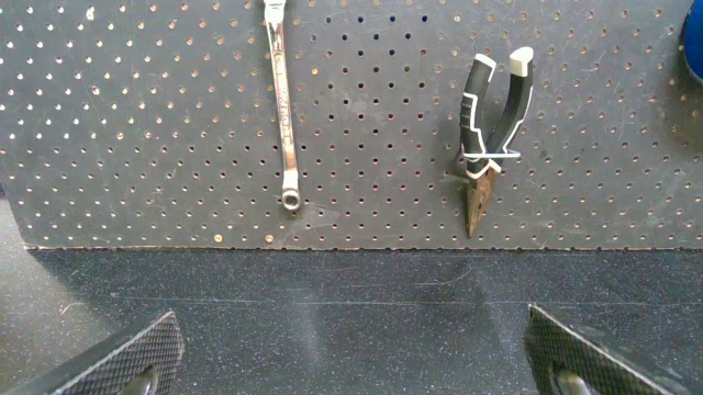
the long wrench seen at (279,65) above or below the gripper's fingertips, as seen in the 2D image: Above.
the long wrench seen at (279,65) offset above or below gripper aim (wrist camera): Up by 42 mm.
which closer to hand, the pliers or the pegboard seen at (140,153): The pliers.
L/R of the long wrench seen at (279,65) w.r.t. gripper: Left.
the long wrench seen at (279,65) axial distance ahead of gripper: 236 mm.
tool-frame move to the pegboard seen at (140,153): Left by 208 mm, down by 37 mm, forward by 235 mm.
